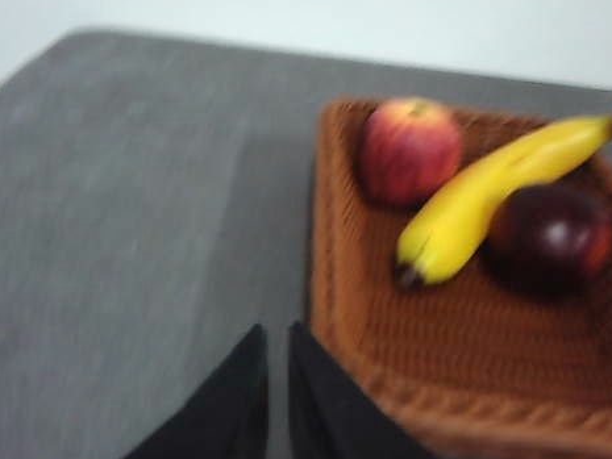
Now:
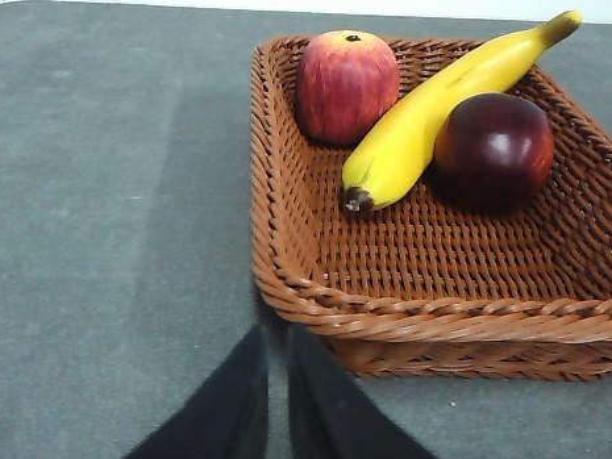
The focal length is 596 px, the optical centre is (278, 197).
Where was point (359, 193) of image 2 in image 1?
[412, 271]
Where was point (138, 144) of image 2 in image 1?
[203, 185]
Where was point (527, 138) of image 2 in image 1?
[582, 233]
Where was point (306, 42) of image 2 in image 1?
[371, 108]
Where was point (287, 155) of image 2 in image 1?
[346, 219]
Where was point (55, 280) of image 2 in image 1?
[121, 317]
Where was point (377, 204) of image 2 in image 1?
[428, 281]
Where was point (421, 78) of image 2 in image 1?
[483, 151]
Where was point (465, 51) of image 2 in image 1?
[528, 130]
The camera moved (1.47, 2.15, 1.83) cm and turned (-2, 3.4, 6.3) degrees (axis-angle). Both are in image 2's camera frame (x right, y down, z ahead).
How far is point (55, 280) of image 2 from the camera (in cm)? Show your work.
In image 1: (121, 317)
Lens distortion: small
Without the rotation = (121, 317) rotated by (2, -3.4, -6.3) degrees = (97, 316)
Parallax in x = 97 - 55 = 42 px
Pixels from centre = 97 - 278 = -181 px
Depth = (focal length · move right - pixels from centre · move ahead) / parallax = (596 · 1.47 - (-181) · 1.83) / 42 = (876.12 - (-331.23)) / 42 = 1207.35 / 42 = 28.7 cm
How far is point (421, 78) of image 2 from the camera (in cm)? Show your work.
In image 1: (483, 151)
Lens distortion: small
Without the rotation = (483, 151) rotated by (2, -3.4, -6.3) degrees = (438, 111)
Parallax in y = 111 - 78 = 33 px
Pixels from centre = 111 - 197 = -86 px
Depth = (focal length · move down - pixels from centre · move ahead) / parallax = (596 · 2.15 - (-86) · 1.83) / 33 = (1281.4 - (-157.38)) / 33 = 1438.78 / 33 = 43.6 cm
